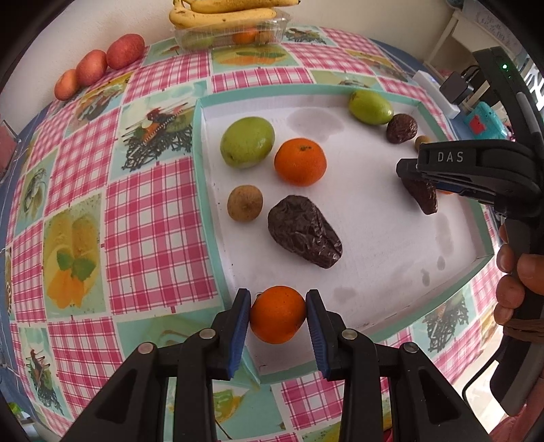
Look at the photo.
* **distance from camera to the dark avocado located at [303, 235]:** 126 mm.
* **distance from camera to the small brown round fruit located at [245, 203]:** 135 mm.
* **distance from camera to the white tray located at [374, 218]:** 166 mm.
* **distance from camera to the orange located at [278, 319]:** 104 mm.
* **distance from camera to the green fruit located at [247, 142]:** 135 mm.
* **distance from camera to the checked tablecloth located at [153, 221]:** 149 mm.
